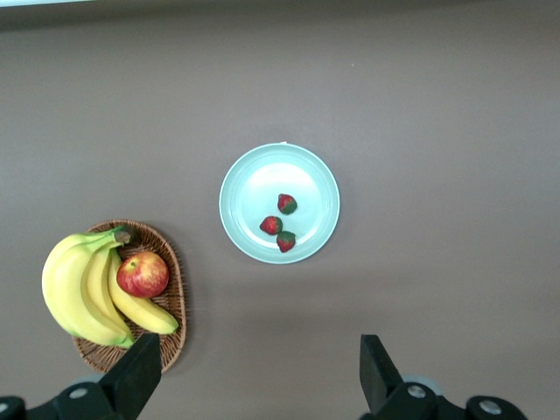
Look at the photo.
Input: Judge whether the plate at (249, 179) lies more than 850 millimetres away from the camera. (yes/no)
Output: No.
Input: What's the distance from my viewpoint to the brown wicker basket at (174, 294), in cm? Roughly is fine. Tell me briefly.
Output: The estimated depth of the brown wicker basket at (174, 294) from the camera is 57 centimetres.
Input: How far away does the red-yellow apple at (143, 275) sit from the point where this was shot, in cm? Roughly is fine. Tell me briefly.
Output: The red-yellow apple at (143, 275) lies at roughly 53 centimetres from the camera.
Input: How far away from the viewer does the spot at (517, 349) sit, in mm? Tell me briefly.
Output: The spot at (517, 349) is at a depth of 559 millimetres.
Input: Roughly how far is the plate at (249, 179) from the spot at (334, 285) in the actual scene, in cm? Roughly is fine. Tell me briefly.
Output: A string stretched from the plate at (249, 179) to the spot at (334, 285) would measure 23 centimetres.
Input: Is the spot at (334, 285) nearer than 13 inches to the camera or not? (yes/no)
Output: No.
